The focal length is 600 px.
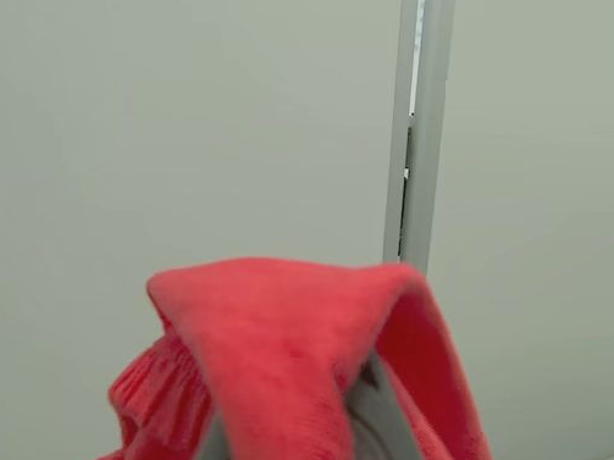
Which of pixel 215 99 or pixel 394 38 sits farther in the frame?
pixel 394 38

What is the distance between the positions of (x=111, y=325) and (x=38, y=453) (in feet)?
0.470

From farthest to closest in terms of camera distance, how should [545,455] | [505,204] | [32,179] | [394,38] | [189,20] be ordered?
[545,455] → [505,204] → [394,38] → [189,20] → [32,179]

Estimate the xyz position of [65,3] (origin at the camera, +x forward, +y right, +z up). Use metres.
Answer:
(0.521, -0.210, 0.198)

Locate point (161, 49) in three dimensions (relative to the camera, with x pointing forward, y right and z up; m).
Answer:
(0.579, -0.139, 0.174)

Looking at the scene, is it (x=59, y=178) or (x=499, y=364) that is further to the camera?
(x=499, y=364)

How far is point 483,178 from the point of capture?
34.05 inches

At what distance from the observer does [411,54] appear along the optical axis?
0.777m

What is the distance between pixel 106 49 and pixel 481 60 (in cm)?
50.8

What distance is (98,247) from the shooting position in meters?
0.572

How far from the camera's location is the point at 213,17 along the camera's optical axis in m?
0.605

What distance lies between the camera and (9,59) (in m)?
0.502

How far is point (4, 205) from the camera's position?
0.519 m

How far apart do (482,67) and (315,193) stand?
31.2 centimetres

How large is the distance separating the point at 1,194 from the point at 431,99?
53.6cm

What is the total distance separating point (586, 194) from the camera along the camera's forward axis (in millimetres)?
996

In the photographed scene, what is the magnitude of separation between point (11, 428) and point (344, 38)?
1.806ft

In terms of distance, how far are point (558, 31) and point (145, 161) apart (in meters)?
0.652

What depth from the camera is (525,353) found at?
38.12 inches

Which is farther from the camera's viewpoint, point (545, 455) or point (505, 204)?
point (545, 455)

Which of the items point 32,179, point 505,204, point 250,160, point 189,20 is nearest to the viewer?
point 32,179

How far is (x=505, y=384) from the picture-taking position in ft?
3.138

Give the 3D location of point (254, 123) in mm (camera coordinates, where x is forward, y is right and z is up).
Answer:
(654, -56, 115)
